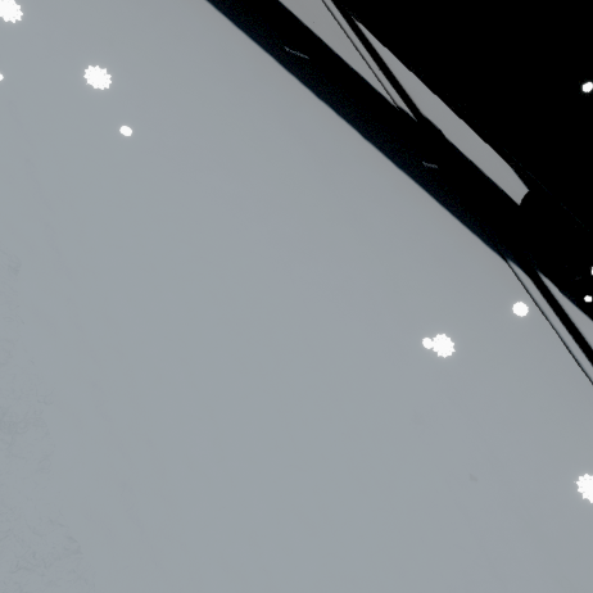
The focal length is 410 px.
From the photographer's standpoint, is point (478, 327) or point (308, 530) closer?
point (308, 530)

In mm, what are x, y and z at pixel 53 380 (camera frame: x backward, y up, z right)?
(-2603, -512, -1514)

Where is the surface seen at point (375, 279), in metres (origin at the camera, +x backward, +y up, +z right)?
(-5.25, 0.24, 1.01)

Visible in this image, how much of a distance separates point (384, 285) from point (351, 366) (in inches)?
58.9

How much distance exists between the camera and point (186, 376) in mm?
3124

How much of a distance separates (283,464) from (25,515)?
5.50 feet

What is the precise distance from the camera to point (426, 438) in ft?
14.3

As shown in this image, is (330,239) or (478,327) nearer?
(330,239)

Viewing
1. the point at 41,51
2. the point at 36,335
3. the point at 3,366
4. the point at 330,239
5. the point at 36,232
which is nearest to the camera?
the point at 3,366

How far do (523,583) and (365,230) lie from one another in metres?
4.16

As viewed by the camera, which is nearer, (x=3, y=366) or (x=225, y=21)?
(x=3, y=366)

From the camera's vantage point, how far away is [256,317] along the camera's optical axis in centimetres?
380

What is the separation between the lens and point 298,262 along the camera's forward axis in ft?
14.9

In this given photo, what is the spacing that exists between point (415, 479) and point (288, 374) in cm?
158

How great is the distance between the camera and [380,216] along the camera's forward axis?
244 inches

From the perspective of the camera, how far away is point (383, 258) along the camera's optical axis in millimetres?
5622

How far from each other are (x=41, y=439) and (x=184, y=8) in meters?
6.25

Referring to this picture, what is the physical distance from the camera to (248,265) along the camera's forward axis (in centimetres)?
406

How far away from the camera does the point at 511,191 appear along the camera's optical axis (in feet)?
34.6

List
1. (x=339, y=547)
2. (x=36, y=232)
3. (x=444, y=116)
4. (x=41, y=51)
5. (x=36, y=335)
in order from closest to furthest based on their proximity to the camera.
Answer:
(x=36, y=335), (x=36, y=232), (x=339, y=547), (x=41, y=51), (x=444, y=116)

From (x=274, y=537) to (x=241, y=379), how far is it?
1.11 metres

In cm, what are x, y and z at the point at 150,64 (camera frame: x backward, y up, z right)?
(-473, 280, -175)

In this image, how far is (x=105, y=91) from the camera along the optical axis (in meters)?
4.07
